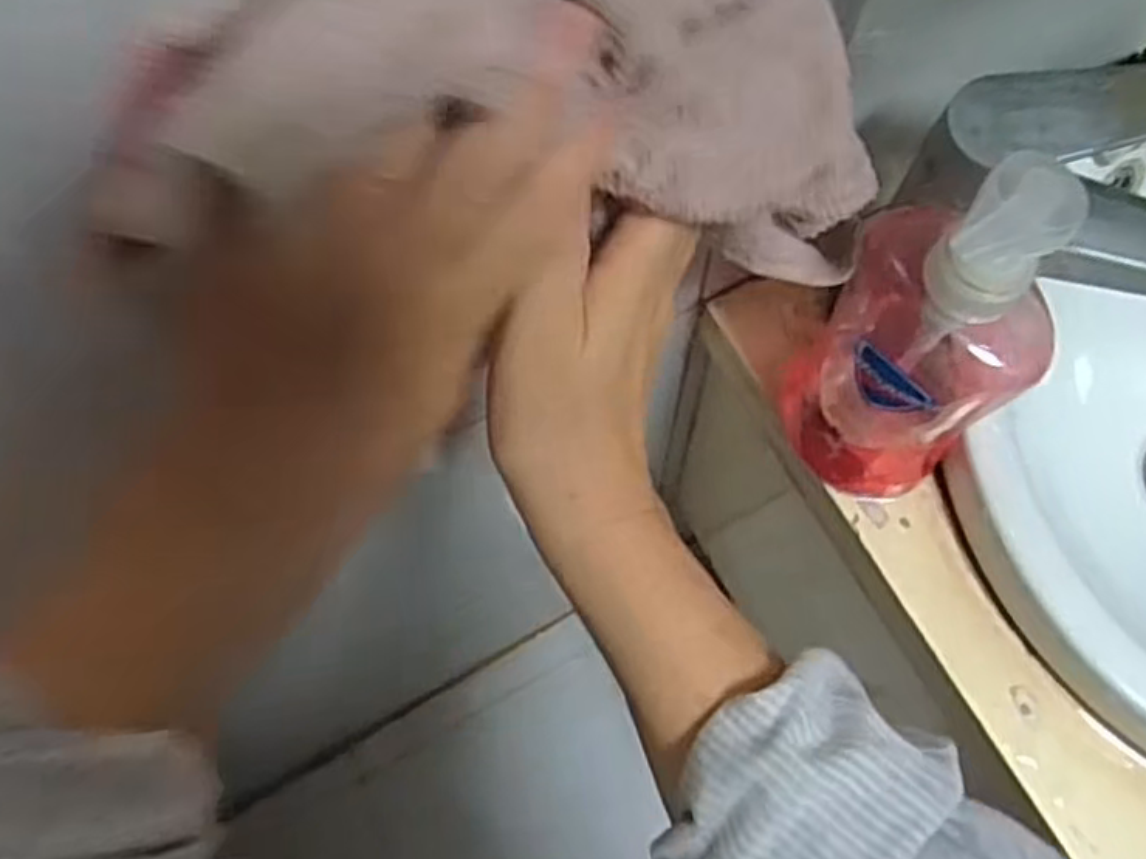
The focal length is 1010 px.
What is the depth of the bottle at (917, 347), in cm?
41.4
